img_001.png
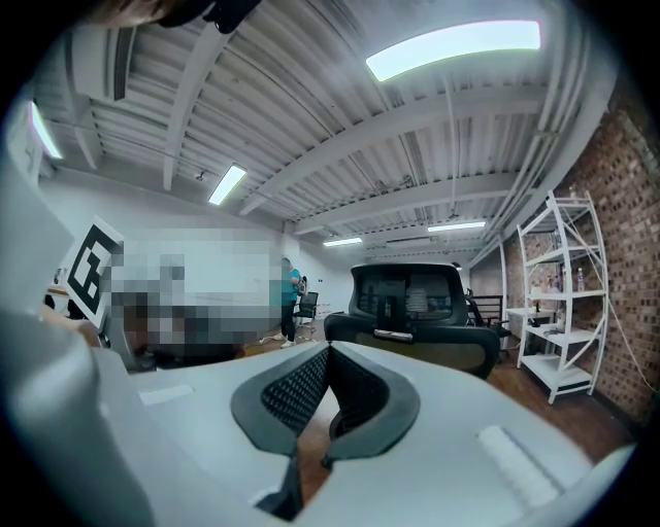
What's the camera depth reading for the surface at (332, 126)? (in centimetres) about 159 centimeters
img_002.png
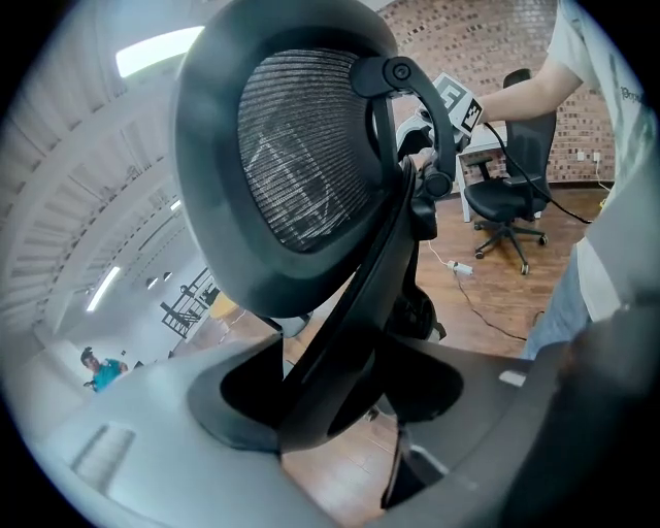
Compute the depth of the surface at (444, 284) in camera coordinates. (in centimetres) about 106 centimeters
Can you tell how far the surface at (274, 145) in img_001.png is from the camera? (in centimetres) about 187 centimeters
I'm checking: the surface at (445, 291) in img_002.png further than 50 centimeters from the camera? yes
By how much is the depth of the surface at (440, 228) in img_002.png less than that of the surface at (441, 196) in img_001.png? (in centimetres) 82 centimeters
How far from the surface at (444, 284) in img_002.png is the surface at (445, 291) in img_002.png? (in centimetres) about 7 centimeters
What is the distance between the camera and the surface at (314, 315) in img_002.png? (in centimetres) about 164 centimeters
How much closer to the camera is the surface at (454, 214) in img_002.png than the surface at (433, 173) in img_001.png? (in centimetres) 71 centimeters
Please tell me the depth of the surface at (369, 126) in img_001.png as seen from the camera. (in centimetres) about 141 centimeters
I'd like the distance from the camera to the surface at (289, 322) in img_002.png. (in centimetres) about 174 centimeters
